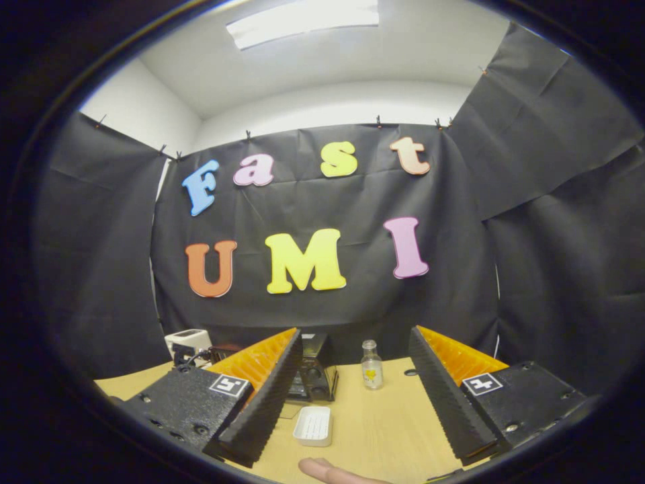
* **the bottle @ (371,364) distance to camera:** 50.2 cm.
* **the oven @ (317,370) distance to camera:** 44.7 cm.
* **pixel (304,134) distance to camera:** 113.7 cm.
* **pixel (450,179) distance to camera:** 93.3 cm.
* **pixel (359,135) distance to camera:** 111.3 cm.
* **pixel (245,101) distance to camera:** 193.2 cm.
